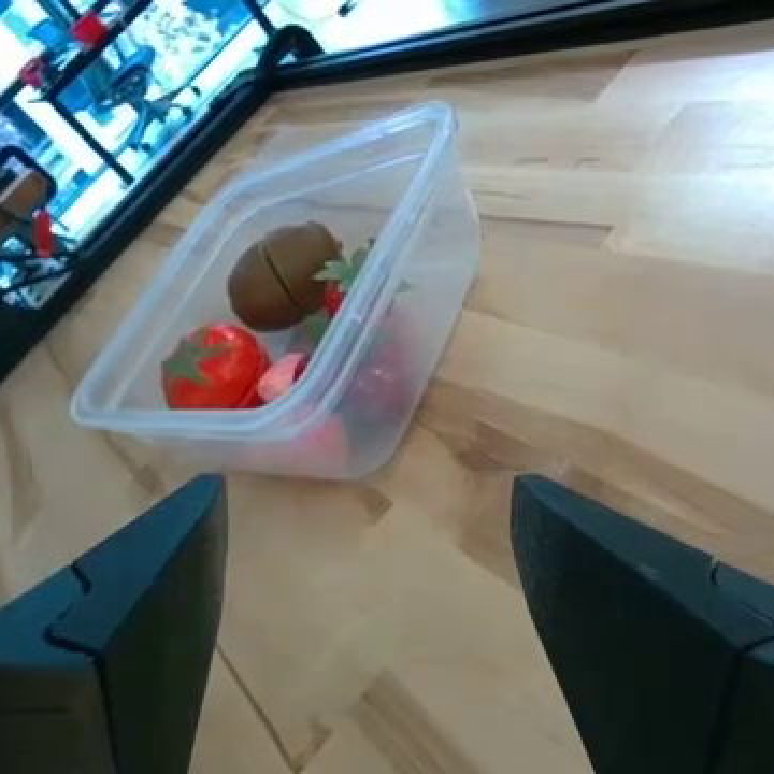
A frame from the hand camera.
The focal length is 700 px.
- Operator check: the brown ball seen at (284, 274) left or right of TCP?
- left
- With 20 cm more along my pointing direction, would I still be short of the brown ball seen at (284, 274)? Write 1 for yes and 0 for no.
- 1
